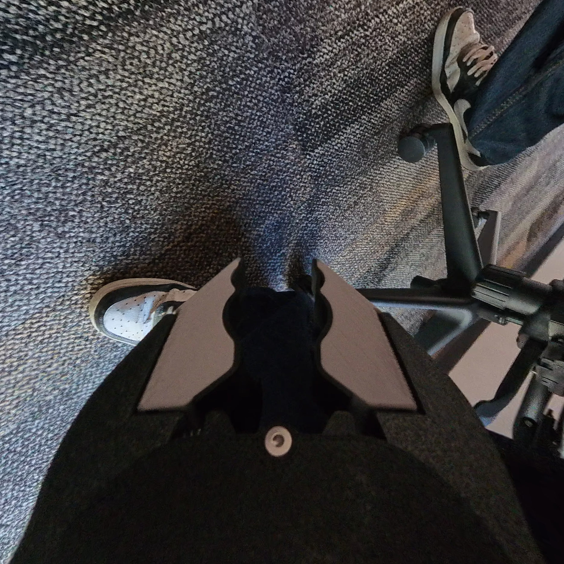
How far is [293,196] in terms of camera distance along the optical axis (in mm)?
430

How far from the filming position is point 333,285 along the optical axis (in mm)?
108

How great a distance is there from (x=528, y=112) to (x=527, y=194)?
2.680 ft

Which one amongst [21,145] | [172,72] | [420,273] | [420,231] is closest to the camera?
[21,145]

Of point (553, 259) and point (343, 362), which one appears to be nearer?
point (343, 362)

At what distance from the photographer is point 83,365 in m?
0.341

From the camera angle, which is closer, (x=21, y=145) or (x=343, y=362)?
(x=343, y=362)

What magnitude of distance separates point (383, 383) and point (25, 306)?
1.314 feet

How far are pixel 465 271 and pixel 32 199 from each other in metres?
0.640

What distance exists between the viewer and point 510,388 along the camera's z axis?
38.0 cm

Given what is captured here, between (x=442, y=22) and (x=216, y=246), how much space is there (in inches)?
23.43

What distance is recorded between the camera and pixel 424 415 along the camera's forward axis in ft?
0.196

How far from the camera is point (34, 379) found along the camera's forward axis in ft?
1.036

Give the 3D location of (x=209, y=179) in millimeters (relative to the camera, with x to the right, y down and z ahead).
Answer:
(-104, -148, 351)

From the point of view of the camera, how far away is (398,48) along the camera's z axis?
1.454ft

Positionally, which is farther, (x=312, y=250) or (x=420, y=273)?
(x=420, y=273)

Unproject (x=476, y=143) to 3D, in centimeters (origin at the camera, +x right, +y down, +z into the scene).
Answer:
(39.1, -27.8, 49.0)

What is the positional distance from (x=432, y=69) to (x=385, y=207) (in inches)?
10.93

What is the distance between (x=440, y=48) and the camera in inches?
18.57

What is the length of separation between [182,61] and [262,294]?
0.310 metres

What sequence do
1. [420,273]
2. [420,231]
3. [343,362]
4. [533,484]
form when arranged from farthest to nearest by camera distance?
1. [420,273]
2. [420,231]
3. [533,484]
4. [343,362]

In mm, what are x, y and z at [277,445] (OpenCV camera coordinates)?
(-1, 35, 52)

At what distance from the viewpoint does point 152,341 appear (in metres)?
0.080
